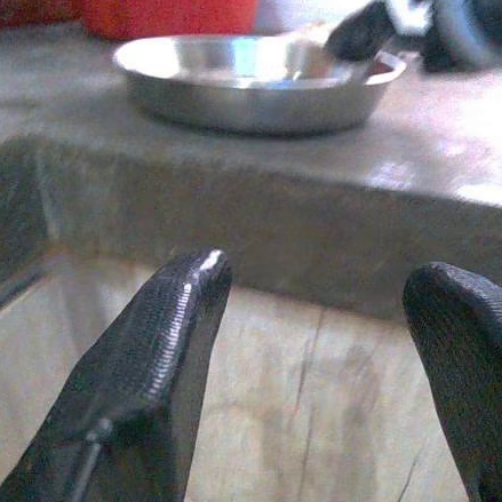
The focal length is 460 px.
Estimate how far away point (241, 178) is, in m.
0.23
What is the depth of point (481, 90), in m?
0.42
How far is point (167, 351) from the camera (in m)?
0.06
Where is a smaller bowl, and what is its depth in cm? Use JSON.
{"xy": [319, 85], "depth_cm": 24.3}
